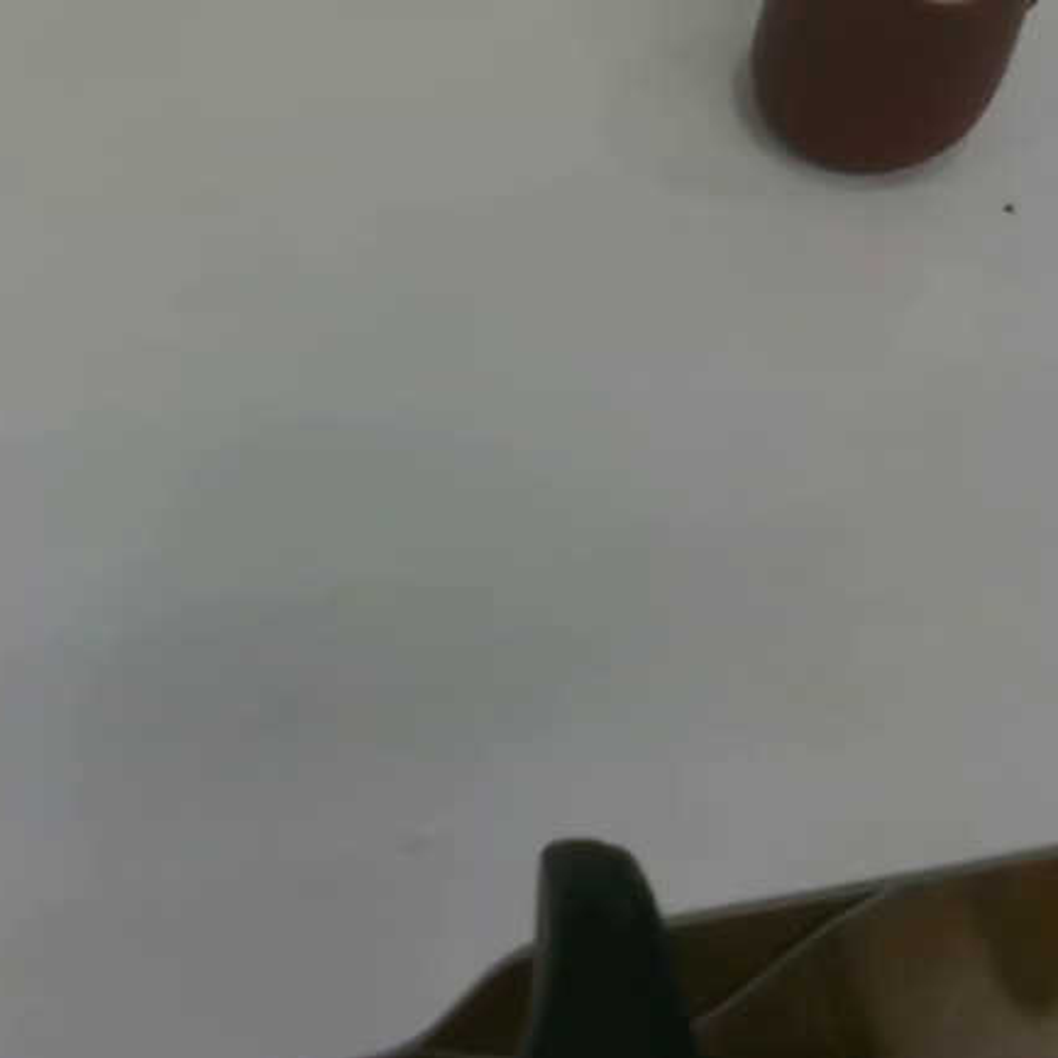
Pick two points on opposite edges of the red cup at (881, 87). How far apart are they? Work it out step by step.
Physical size ≈ 8.8 cm
Edges: (753, 87), (998, 87)
Size in the image = 998 − 753 = 245 px
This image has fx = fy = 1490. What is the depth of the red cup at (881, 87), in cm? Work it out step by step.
Distance = focal length × physical size / size in the image = 1490 × 8.8 / 245 = 53.5 cm
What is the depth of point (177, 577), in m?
0.510
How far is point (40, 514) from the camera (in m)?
0.521
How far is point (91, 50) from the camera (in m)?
0.617
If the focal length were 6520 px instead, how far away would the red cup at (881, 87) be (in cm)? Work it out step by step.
Distance = focal length × physical size / size in the image = 6520 × 8.8 / 245 = 234.2 cm
